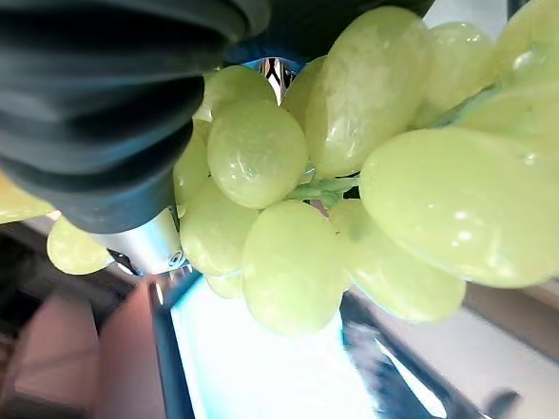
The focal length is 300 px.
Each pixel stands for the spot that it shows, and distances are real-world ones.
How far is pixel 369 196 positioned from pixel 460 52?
0.039 m

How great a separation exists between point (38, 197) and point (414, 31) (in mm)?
91

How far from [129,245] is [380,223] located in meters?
0.069

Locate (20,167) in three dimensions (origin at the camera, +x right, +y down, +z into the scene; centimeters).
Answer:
(-5.1, -0.8, 6.0)

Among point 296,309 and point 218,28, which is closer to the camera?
point 218,28

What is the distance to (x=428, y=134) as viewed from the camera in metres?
0.067

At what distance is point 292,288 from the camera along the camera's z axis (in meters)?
0.078

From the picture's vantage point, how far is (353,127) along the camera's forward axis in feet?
0.248

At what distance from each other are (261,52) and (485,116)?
2.30 inches

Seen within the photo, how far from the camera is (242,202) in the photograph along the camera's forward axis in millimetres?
82

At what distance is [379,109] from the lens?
2.93 inches

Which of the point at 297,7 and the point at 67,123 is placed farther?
the point at 297,7

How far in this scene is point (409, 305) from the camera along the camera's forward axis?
0.077 metres

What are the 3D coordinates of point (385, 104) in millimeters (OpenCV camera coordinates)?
(25, -25, 74)

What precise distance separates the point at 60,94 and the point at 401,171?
6.4cm

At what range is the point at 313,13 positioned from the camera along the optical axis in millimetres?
73

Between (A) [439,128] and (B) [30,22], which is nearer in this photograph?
(B) [30,22]

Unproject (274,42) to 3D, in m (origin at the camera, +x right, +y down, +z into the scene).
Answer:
(-0.001, -0.044, 0.083)

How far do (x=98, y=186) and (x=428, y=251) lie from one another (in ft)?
0.227

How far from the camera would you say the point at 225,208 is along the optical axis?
0.087 meters

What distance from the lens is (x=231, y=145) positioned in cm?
7.5
